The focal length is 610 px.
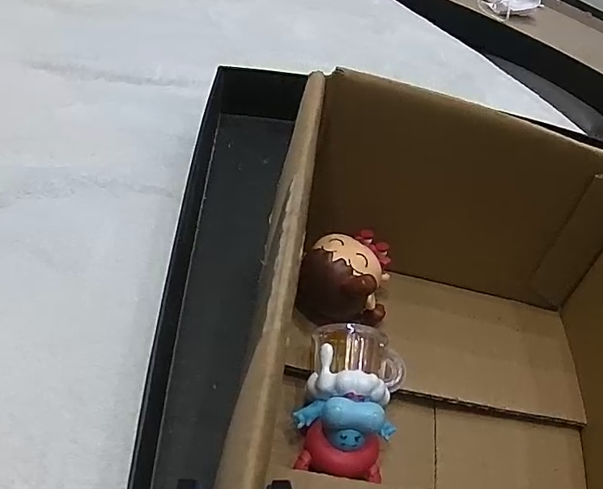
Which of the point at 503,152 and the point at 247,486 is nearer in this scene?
the point at 247,486

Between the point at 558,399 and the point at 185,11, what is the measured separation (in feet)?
1.457

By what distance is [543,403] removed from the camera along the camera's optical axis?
0.820 feet

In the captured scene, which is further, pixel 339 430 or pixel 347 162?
pixel 347 162

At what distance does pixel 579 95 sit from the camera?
1.902 ft

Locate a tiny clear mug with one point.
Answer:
[356, 354]

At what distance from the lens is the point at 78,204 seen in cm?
31.1

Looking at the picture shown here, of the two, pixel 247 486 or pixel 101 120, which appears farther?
pixel 101 120

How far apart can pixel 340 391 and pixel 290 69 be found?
311mm

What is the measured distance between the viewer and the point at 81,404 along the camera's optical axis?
0.224 meters

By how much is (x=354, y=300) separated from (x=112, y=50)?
1.038ft

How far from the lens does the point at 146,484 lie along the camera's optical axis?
0.197m

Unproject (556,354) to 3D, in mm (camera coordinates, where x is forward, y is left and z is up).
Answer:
(270, -124, -48)

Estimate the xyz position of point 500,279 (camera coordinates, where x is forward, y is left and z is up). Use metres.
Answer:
(0.284, -0.097, -0.014)

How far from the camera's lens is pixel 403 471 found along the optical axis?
22.2 cm

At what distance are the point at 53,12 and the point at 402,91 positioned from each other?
15.70 inches

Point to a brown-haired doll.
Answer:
[344, 285]

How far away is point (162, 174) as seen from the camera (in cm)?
34.0

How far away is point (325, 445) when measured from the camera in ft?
0.686
